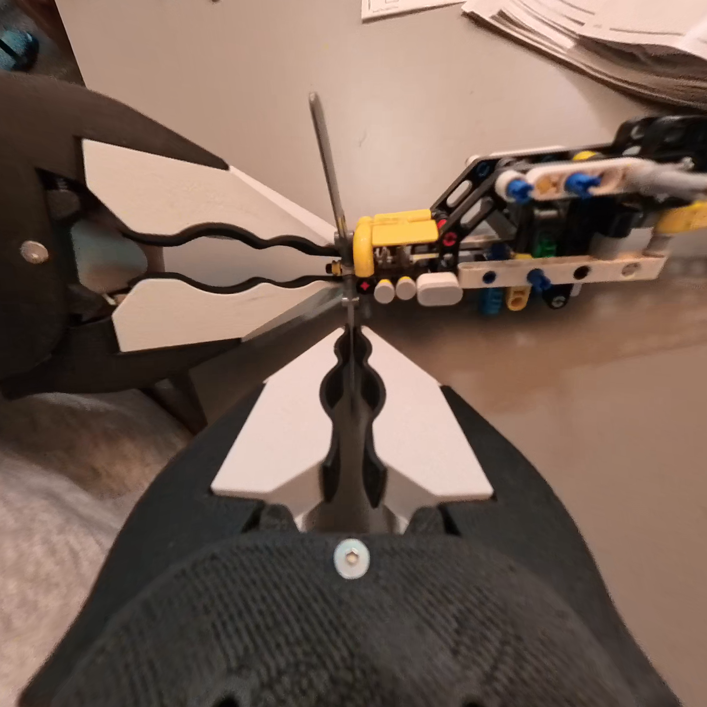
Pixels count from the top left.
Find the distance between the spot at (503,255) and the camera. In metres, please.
0.117 metres
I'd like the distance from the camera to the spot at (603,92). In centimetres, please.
15.2 centimetres
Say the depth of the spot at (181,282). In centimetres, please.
10.7 centimetres
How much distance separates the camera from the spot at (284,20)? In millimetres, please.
198 millimetres
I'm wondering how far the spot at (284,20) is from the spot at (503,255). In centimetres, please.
22.7 centimetres
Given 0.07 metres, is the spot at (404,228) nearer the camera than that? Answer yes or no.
no
